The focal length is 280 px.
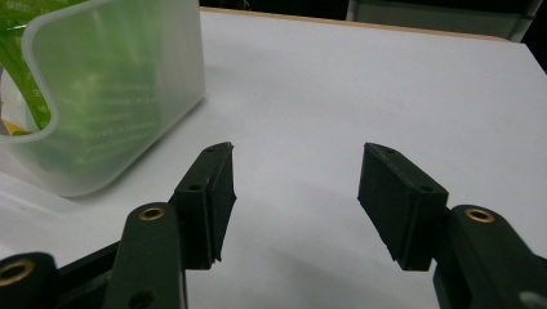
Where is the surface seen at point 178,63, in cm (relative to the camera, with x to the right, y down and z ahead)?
(-6.0, -5.8, 17.8)

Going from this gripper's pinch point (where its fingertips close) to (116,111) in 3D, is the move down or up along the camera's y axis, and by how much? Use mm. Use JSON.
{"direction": "up", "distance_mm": 29}

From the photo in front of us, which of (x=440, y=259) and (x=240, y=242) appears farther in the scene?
(x=240, y=242)

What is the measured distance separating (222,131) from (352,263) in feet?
0.39

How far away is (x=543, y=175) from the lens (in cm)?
16.3

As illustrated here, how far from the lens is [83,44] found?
11.6 centimetres

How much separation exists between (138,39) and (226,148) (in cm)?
9.0

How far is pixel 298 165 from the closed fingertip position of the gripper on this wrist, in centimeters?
6.0

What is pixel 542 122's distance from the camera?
0.20m

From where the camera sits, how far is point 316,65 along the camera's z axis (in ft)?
0.89

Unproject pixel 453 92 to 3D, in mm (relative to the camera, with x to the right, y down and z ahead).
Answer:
(151, -52, 232)

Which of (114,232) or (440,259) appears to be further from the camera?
(114,232)

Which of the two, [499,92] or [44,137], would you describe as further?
[499,92]

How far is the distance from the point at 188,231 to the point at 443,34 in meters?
0.37

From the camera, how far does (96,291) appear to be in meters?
0.06

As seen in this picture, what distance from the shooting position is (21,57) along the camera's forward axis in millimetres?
108

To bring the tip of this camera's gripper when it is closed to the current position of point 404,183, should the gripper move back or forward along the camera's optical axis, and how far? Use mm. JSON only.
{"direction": "back", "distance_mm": 36}

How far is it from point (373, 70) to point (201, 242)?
242 mm

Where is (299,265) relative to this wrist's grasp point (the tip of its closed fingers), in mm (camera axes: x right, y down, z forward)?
(3, 44, 14)

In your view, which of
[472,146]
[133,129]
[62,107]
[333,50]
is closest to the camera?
[62,107]

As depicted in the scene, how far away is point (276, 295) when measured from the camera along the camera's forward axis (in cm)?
11.7

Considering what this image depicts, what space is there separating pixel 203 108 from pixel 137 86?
7.0 cm

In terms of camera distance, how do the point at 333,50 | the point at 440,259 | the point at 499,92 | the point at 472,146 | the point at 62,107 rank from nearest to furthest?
the point at 440,259, the point at 62,107, the point at 472,146, the point at 499,92, the point at 333,50

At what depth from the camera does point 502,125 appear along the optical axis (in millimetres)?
198

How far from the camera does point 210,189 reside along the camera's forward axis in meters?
0.07

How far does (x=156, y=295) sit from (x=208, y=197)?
0.03m

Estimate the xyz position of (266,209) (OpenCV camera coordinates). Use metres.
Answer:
(-0.003, 0.029, 0.149)
